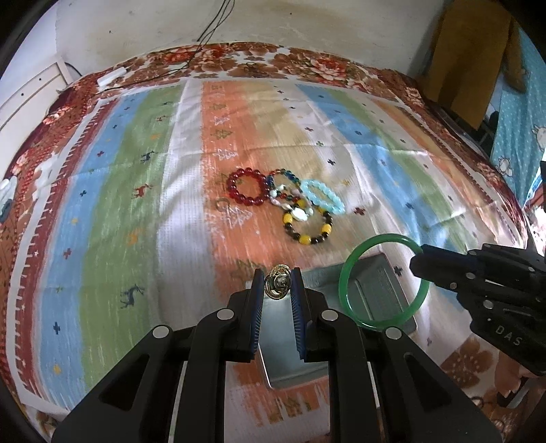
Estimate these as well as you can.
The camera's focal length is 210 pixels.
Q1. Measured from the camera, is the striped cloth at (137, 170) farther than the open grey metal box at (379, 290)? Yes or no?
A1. Yes

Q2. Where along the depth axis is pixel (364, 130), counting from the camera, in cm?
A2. 49.1 cm

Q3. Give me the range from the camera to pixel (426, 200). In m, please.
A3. 0.373 m

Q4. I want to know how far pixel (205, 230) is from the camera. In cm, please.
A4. 25.4 cm

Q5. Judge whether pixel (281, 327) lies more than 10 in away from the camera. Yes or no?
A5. No

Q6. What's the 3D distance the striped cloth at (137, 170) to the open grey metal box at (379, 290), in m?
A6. 0.393 m

